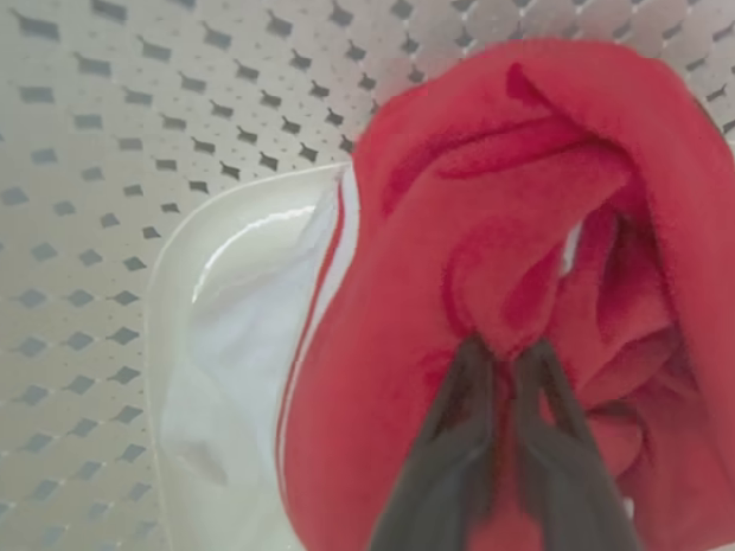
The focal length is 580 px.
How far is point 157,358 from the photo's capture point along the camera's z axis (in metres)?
0.210

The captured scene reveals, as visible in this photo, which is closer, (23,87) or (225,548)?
(23,87)

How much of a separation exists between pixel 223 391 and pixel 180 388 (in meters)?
0.013

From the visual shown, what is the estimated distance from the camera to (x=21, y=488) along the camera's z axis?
162mm

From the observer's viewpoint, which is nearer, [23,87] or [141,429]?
[23,87]

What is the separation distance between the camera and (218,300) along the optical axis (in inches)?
8.51

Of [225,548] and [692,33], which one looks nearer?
[692,33]

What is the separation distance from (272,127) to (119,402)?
0.309ft

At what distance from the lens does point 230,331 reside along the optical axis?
21.3cm

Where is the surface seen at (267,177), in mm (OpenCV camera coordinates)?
(-32, -33, 216)

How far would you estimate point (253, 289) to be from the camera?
0.700 feet

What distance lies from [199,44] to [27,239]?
6.3 cm

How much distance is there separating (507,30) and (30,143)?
0.372 ft

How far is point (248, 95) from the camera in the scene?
0.174m

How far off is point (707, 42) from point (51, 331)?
186 mm

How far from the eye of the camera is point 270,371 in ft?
0.688

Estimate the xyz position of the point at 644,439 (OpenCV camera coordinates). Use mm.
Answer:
(87, 53, 172)

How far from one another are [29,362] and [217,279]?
0.064 meters

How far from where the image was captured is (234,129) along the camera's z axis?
0.188m

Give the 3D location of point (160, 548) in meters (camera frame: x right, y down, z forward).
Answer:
(-0.065, 0.088, 0.202)

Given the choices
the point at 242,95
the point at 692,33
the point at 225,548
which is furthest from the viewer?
the point at 225,548

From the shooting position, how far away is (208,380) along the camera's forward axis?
0.215 metres

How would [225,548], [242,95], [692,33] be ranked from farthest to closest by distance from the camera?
[225,548] → [242,95] → [692,33]
